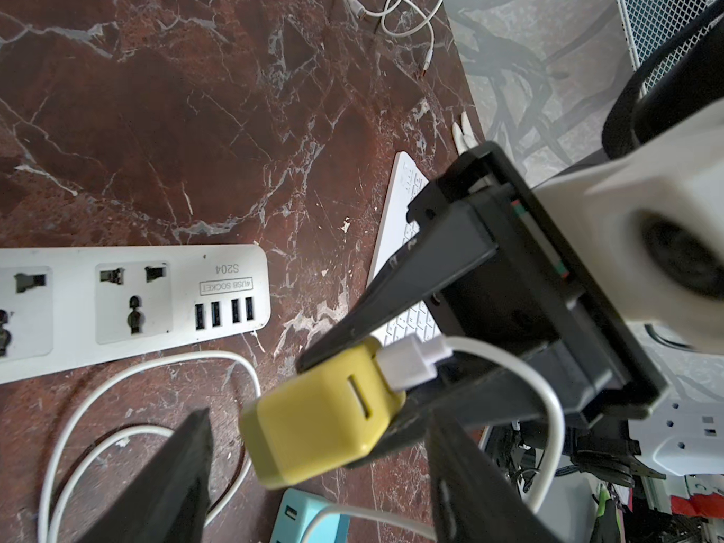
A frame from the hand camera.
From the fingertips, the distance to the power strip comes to 12 centimetres.
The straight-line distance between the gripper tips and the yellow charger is 1 centimetre.
